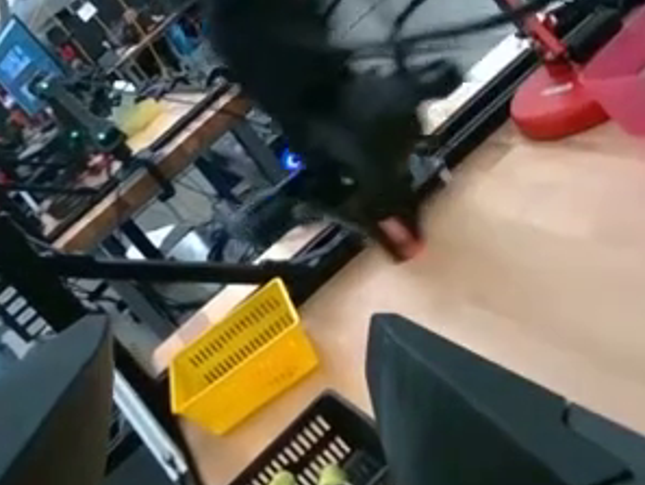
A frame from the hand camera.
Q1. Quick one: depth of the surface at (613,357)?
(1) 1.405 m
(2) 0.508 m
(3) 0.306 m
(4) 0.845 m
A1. (2)

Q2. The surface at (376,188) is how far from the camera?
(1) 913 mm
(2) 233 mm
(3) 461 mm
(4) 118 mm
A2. (3)

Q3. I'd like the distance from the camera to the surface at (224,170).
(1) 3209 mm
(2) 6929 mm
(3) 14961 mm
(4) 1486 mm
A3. (1)

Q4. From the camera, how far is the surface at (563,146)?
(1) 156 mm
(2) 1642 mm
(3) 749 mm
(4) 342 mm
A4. (3)

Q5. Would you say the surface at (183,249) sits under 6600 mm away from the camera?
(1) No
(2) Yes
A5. (2)

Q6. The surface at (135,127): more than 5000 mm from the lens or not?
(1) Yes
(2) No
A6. (2)

